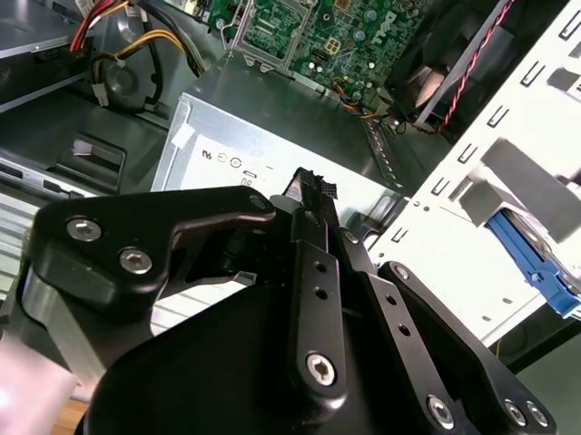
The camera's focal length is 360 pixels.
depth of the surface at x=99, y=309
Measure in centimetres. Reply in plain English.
The depth of the surface at x=99, y=309 is 6.8cm.

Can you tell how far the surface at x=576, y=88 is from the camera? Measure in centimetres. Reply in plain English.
The estimated depth of the surface at x=576, y=88 from the camera is 30.4cm.

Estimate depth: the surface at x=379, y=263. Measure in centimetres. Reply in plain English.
The range from the camera to the surface at x=379, y=263 is 22.8cm.

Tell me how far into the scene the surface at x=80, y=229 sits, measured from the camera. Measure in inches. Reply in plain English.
From the viewpoint of this photo, the surface at x=80, y=229 is 2.8in away.

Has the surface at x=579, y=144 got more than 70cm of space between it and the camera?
nope

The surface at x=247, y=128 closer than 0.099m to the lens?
nope

